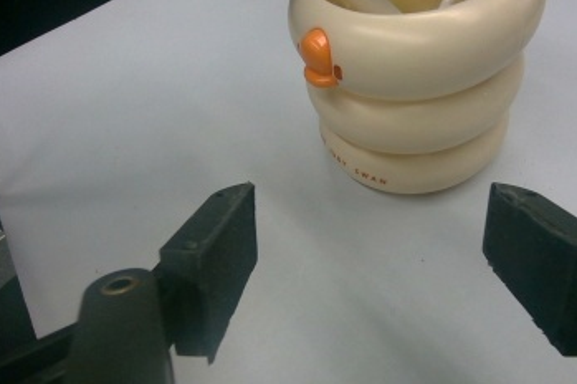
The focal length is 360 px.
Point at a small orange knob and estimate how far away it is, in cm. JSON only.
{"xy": [316, 50], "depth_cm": 12.9}
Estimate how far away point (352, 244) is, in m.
0.183
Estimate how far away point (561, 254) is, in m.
0.070
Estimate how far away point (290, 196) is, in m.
0.208
